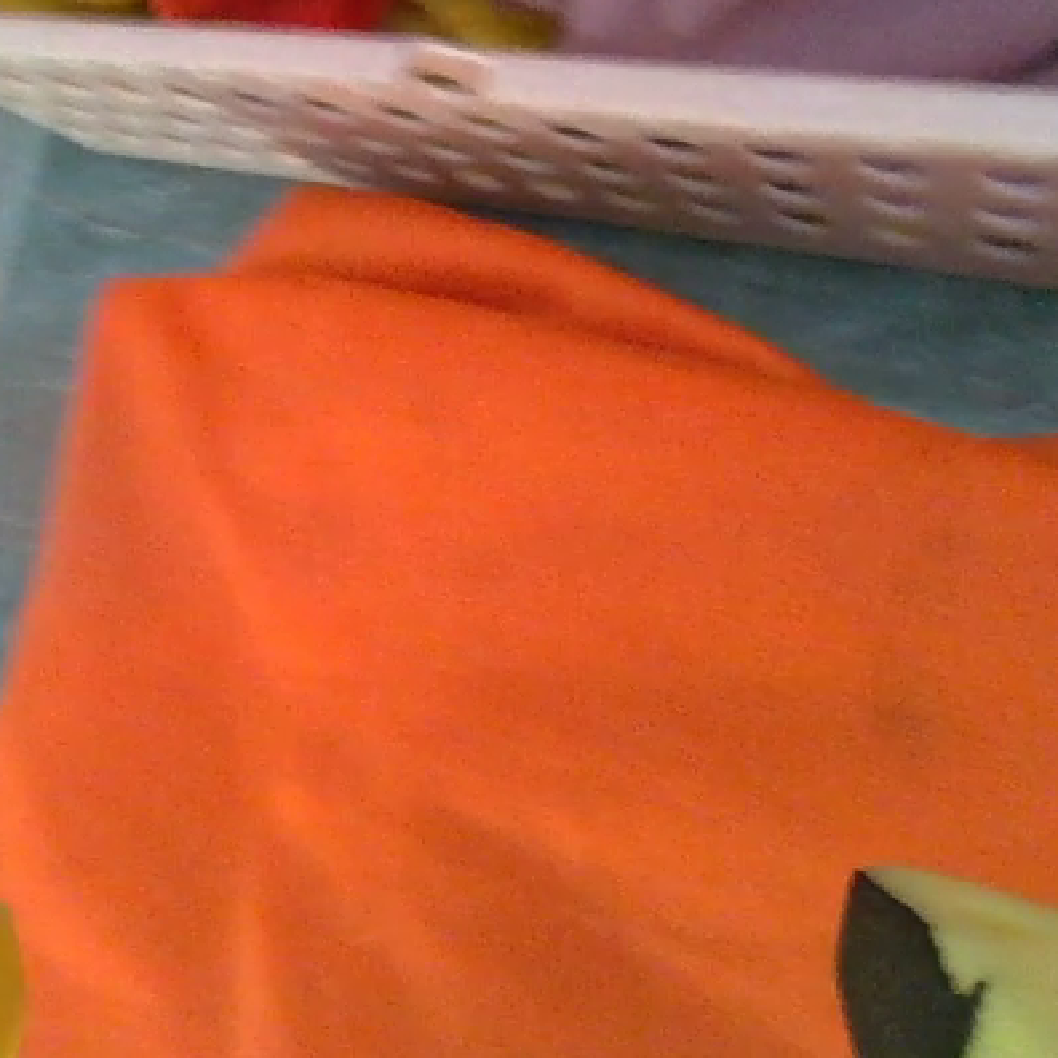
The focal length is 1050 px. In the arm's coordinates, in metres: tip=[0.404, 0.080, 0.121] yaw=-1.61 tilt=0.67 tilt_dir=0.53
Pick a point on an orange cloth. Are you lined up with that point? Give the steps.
Orange cloth: pixel (498, 642)
Spot straight below the gripper: (583, 827)
Gap right in the picture ~ -0.011 m
Gap up in the picture ~ 0.025 m
Picture right, in the arm's axes = (cos(yaw), sin(yaw)) = (cos(-1.61), sin(-1.61)) = (-0.039, -0.999)
Picture up, in the arm's axes = (-sin(yaw), cos(yaw)) = (0.999, -0.039)
Move = gap right * picture right + gap up * picture up = -0.011 * (-0.039, -0.999) + 0.025 * (0.999, -0.039) = (0.025, 0.010) m
Target = tip + move = (0.404, 0.080) + (0.025, 0.010) = (0.429, 0.090) m
Distance to move = sqrt(0.025**2 + 0.010**2) = 0.027 m
Lined up (within 0.02 m)? 0.027 >= 0.02, so no
